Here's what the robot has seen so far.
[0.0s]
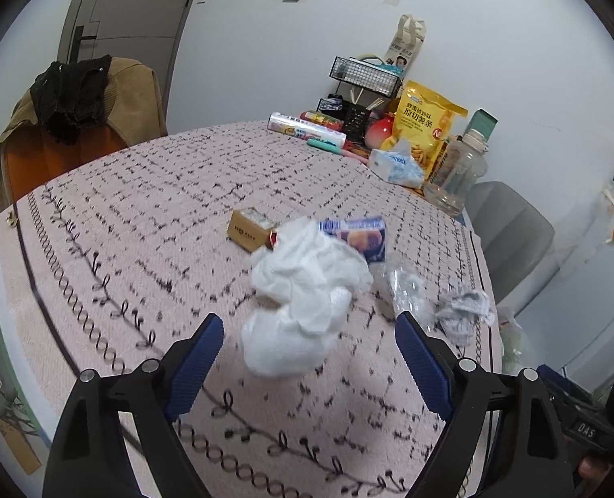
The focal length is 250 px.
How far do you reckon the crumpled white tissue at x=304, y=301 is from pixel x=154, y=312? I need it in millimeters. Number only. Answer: 121
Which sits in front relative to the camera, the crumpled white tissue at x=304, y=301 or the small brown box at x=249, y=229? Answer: crumpled white tissue
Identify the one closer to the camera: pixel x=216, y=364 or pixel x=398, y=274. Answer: pixel x=216, y=364
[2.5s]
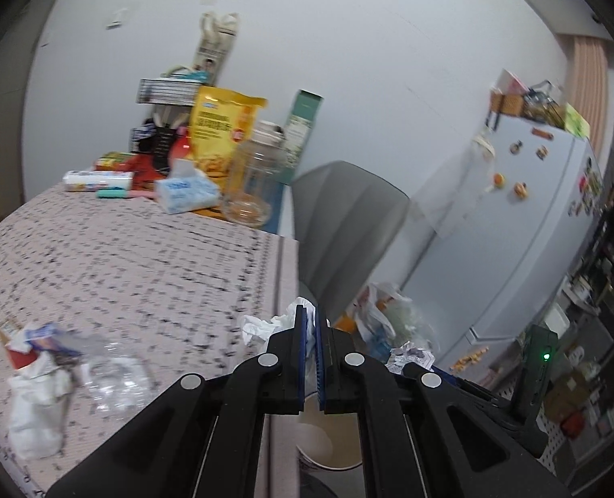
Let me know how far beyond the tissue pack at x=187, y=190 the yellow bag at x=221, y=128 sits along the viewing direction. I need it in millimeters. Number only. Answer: 108
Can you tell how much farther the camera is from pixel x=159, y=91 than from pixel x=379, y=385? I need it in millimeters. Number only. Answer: 556
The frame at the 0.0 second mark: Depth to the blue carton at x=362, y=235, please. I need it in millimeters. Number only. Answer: 211
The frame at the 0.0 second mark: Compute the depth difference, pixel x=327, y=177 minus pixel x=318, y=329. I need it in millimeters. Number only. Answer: 312
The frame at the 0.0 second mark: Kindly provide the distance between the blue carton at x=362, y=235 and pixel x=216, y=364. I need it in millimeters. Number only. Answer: 156
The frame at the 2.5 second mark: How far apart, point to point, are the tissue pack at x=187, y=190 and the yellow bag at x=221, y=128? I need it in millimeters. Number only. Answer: 231
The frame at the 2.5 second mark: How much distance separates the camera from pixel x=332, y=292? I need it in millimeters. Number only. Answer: 776
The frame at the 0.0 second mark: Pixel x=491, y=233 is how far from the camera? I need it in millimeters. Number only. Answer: 746
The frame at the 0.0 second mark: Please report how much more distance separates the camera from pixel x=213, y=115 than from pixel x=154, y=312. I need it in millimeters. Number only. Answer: 1112
